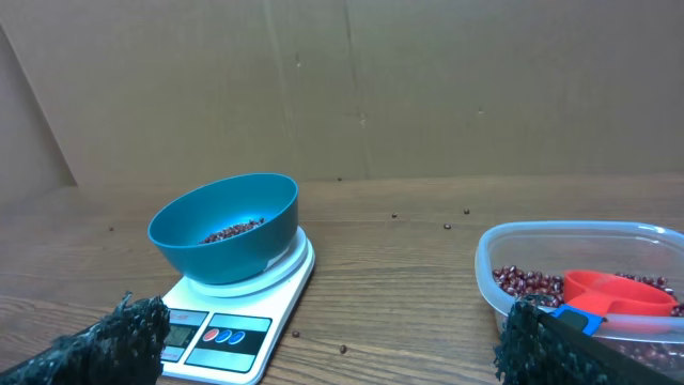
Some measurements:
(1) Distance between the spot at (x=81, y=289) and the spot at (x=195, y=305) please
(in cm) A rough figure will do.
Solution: about 22cm
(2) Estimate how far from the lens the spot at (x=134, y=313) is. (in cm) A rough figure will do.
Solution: about 8cm
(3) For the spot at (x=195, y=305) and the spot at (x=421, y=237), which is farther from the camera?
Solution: the spot at (x=421, y=237)
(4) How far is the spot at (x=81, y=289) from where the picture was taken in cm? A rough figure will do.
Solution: about 47cm
